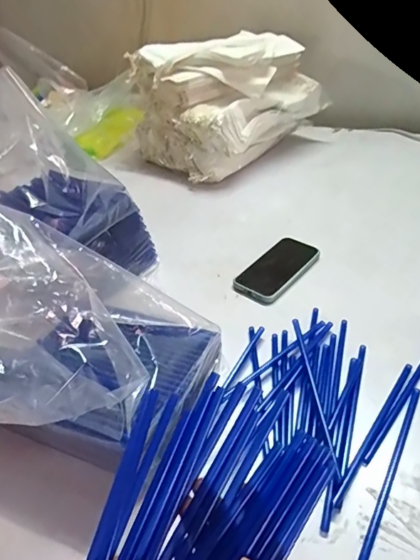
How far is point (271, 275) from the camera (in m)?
0.699
